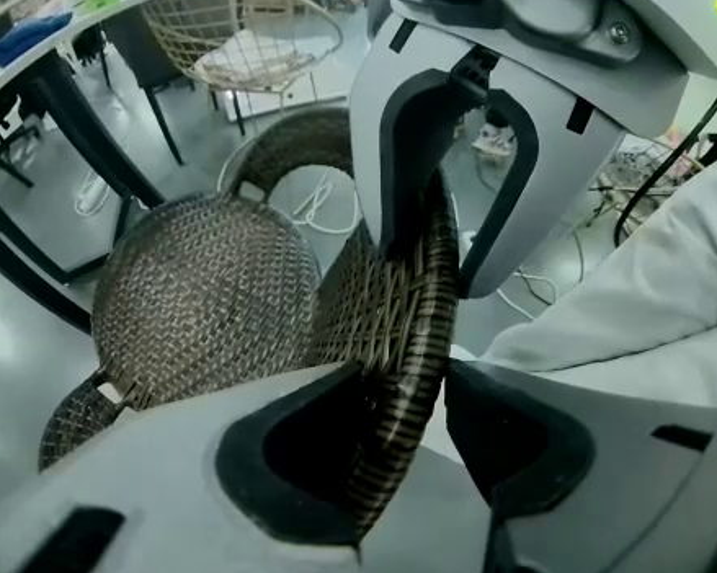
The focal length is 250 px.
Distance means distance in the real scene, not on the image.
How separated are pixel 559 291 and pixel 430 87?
4.018ft

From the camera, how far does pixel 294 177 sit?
3.195ft

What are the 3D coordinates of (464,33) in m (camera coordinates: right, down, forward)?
(0.039, -0.099, 0.060)

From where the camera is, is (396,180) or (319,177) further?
(319,177)

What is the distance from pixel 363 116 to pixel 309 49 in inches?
27.80

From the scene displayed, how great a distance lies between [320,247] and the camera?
0.888 m

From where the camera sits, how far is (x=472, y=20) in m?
0.054

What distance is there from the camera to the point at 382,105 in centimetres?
9.6

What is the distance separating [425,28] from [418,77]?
2.4cm

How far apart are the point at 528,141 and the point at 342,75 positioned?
6.543ft

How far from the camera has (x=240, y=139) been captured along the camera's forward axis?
3.449 ft

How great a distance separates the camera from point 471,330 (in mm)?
851

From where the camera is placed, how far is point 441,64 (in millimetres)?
74

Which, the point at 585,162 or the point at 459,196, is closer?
the point at 585,162

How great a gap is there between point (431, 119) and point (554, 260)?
1250 millimetres

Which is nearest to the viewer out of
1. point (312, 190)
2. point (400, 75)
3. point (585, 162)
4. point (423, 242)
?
point (585, 162)

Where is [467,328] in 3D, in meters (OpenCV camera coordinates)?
(0.390, 0.165, 0.850)

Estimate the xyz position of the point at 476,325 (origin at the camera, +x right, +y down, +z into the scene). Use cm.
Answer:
(42.7, 15.7, 85.7)

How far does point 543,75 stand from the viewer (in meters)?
0.054

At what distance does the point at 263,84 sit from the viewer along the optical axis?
19.85 inches

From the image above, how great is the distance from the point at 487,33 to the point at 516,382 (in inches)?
4.81

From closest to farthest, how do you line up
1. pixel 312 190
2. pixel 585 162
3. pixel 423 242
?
pixel 585 162 < pixel 423 242 < pixel 312 190

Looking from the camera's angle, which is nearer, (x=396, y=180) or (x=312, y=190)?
(x=396, y=180)
